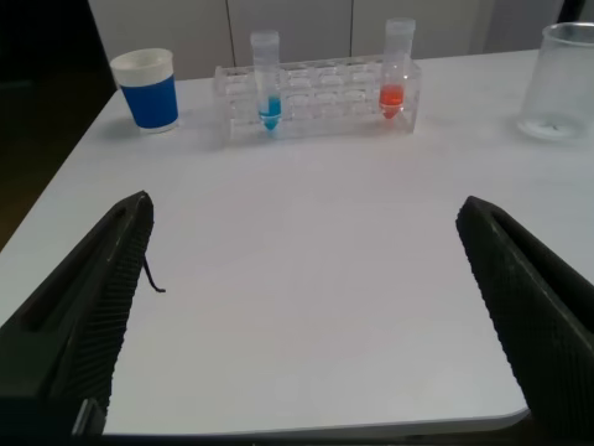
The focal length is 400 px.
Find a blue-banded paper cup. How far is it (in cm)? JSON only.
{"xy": [141, 67], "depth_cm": 47.3}
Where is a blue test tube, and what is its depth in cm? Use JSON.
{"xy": [265, 39], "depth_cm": 43.8}
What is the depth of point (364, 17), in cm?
127.8
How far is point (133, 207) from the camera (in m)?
0.105
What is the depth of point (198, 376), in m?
0.269
